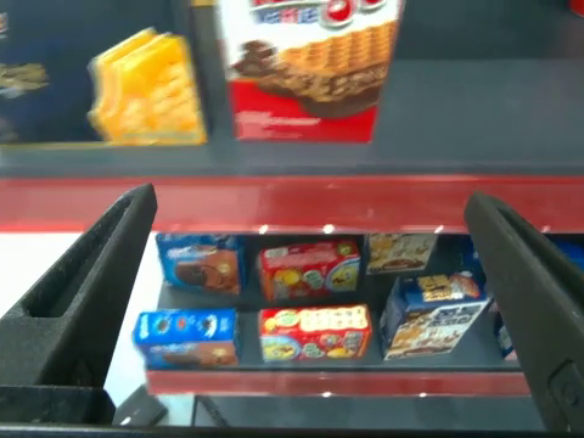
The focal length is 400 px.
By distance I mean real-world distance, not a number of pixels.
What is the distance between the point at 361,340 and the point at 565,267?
0.429m

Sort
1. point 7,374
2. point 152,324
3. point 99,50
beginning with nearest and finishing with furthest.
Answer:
point 7,374
point 99,50
point 152,324

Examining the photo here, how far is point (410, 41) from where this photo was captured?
316mm

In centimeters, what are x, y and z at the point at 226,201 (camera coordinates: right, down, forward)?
(-4.1, -1.1, 25.0)

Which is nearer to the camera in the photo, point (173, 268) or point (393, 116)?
point (393, 116)

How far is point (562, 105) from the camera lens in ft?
0.885

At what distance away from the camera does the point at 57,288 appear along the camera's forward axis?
83 mm

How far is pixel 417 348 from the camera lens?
51.7cm

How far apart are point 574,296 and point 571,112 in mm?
231

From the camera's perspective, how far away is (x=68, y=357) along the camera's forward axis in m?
0.073

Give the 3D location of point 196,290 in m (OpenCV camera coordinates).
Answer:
(-0.145, 0.108, 0.598)

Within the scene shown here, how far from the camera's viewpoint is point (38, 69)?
219 millimetres

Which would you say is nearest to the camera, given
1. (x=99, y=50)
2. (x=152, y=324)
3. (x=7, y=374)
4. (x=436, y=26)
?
(x=7, y=374)

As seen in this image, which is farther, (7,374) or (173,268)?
(173,268)

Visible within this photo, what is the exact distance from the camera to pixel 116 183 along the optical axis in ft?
0.804

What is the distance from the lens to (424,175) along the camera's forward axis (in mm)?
245

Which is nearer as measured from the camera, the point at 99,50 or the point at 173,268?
the point at 99,50

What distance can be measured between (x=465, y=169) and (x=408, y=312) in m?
0.239

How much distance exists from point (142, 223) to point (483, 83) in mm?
264

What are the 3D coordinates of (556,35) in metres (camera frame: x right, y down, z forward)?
(0.207, -0.143, 0.317)

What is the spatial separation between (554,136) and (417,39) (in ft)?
0.423

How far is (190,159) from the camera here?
0.819ft

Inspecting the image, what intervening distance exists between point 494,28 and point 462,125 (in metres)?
0.123
